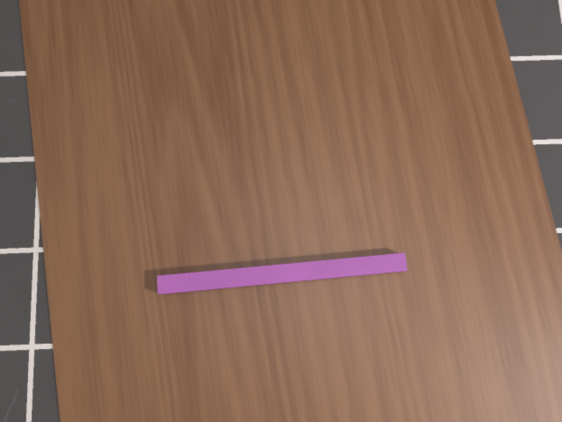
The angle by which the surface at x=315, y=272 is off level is 0°.
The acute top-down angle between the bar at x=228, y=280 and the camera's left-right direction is 5°.
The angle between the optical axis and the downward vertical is 10°.
